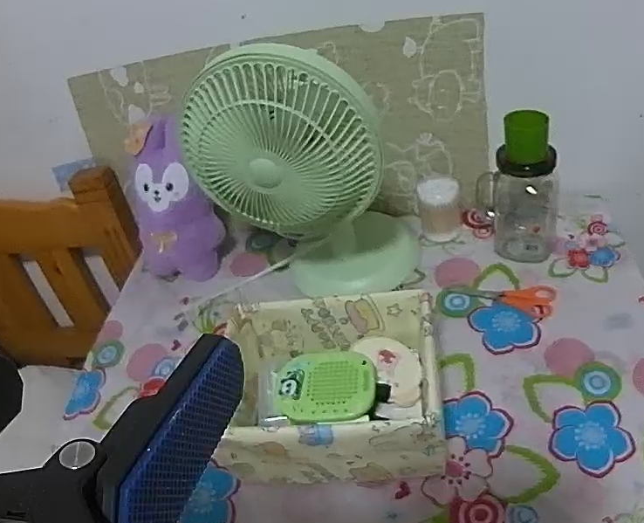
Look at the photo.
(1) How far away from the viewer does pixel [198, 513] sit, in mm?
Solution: 470
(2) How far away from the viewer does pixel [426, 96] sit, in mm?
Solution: 670
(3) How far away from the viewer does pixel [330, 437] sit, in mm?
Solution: 409
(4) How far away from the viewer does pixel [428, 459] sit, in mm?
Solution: 427
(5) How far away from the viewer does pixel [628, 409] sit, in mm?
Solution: 443
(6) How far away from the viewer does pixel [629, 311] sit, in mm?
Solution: 532
